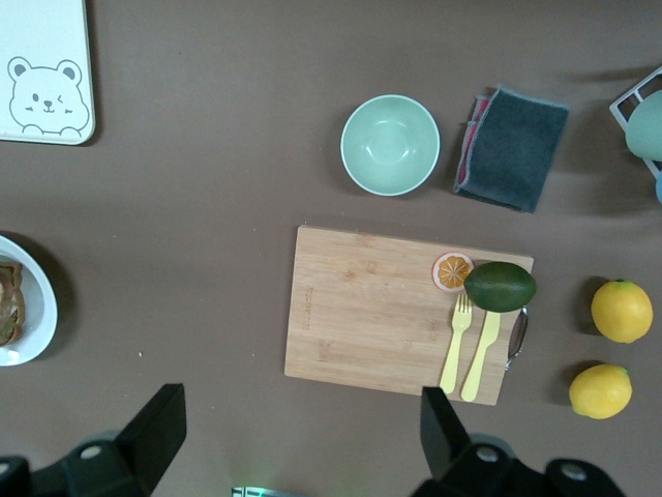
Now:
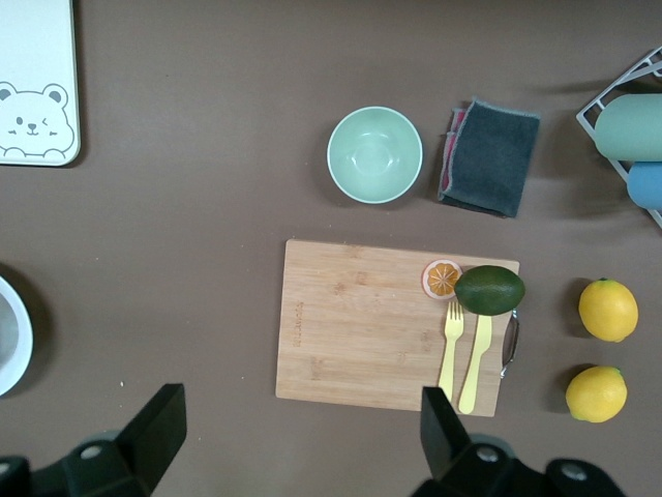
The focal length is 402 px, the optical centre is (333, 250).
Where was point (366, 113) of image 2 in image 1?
[383, 101]
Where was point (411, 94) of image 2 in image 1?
[432, 79]
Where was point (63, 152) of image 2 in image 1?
[79, 131]
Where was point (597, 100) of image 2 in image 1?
[634, 91]
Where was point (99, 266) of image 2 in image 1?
[117, 244]
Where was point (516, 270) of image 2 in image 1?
[530, 267]
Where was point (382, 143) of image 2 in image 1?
[398, 131]
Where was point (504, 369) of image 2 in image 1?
[509, 361]
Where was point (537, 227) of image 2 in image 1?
[555, 223]
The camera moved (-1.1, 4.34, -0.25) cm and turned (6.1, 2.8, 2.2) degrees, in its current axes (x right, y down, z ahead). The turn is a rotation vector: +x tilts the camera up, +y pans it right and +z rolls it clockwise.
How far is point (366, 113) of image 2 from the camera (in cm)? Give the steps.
In image 1: (383, 101)
Lens distortion: small
Without the rotation = (383, 101) rotated by (-6.1, -2.8, -2.2) degrees = (357, 147)
Disparity in y = 147 - 113 = 34 px
Pixels from centre = 147 - 250 = -103 px
Depth = (focal length × move down - pixels from centre × move ahead) / disparity = (402 × 4.34 - (-103) × (-0.25)) / 34 = (1744.68 - 25.75) / 34 = 1718.93 / 34 = 50.6 cm
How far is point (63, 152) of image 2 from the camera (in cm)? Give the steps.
In image 1: (79, 131)
Lens distortion: small
Without the rotation = (79, 131) rotated by (-6.1, -2.8, -2.2) degrees = (54, 183)
Disparity in y = 183 - 152 = 31 px
Pixels from centre = 183 - 250 = -67 px
Depth = (focal length × move down - pixels from centre × move ahead) / disparity = (402 × 4.34 - (-67) × (-0.25)) / 31 = (1744.68 - 16.75) / 31 = 1727.93 / 31 = 55.7 cm
